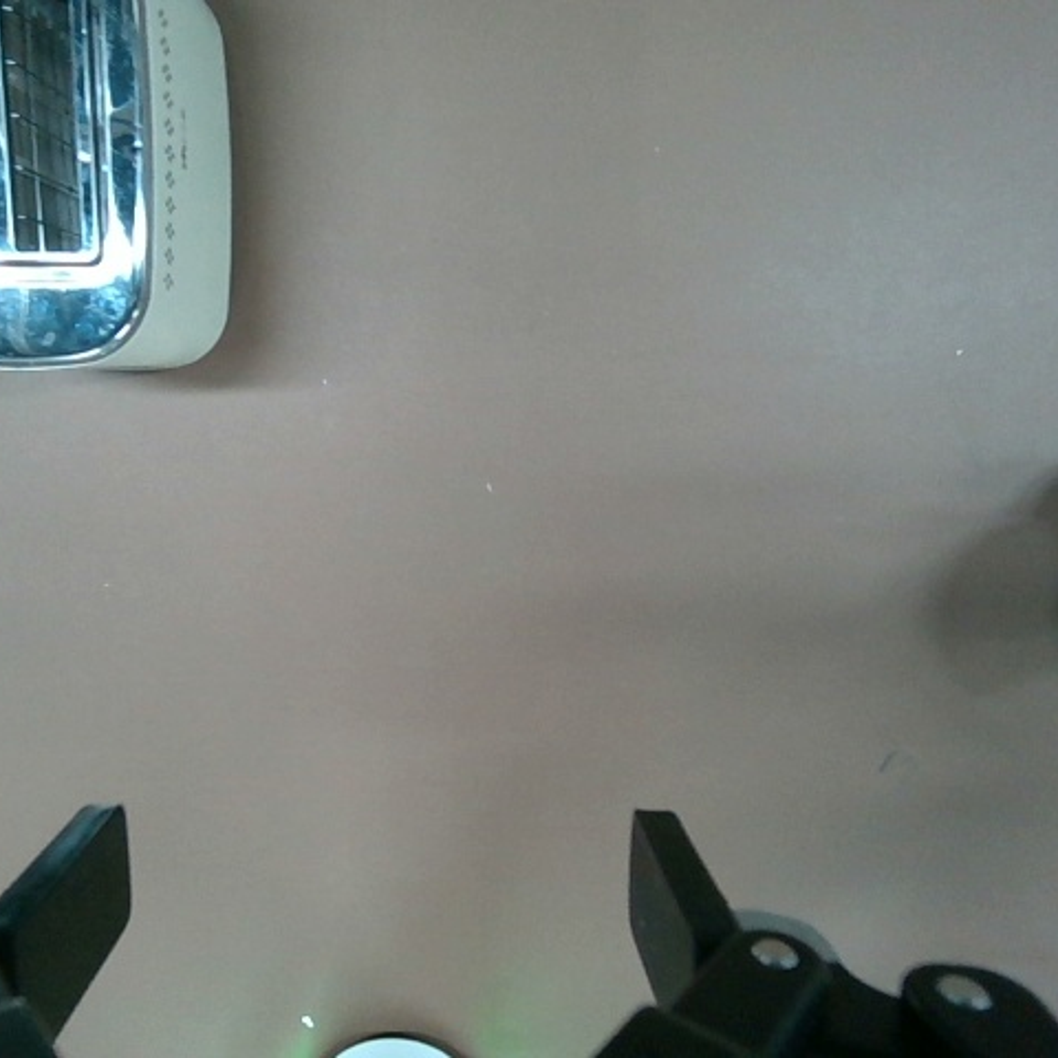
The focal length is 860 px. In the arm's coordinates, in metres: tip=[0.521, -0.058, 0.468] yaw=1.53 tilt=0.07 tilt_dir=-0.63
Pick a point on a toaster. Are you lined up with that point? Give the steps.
Toaster: at (40, 142)
Where the gripper would land: (444, 529)
Error right in the picture ≈ -0.208 m
Error up in the picture ≈ 0.232 m
Picture right, in the arm's axes = (cos(yaw), sin(yaw)) = (cos(1.53), sin(1.53)) = (0.041, 0.999)
Picture up, in the arm's axes = (-sin(yaw), cos(yaw)) = (-0.999, 0.041)
Move = error right × picture right + error up × picture up = -0.208 × (0.041, 0.999) + 0.232 × (-0.999, 0.041) = (-0.240, -0.198) m
New position = tip + move = (0.521, -0.058) + (-0.240, -0.198) = (0.281, -0.256) m
Distance to move = √((-0.240)² + (-0.198)²) = 0.311 m
Lined up (within 0.02 m)? 0.311 ≥ 0.02, so no
